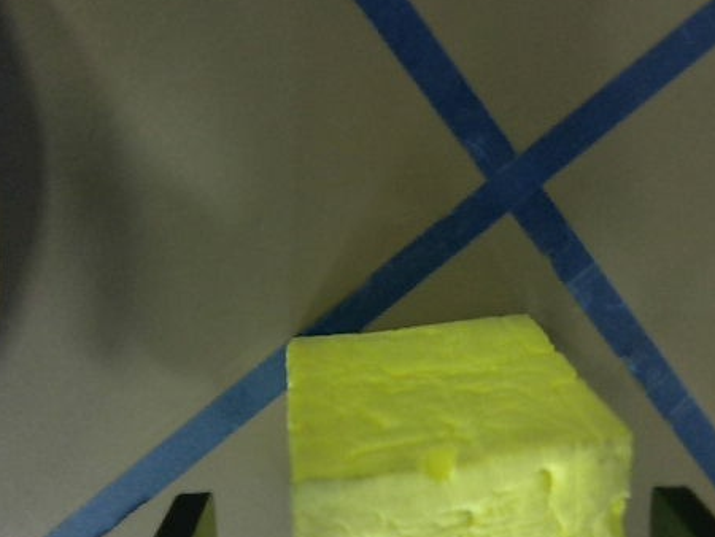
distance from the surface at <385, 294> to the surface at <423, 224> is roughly 2.0 centimeters
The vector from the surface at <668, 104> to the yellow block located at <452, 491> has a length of 11.0 centimeters.
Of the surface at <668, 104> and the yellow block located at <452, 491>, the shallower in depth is the yellow block located at <452, 491>.
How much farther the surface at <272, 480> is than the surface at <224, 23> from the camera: 3.3 centimeters.
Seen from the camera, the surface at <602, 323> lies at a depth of 19.2 centimeters.
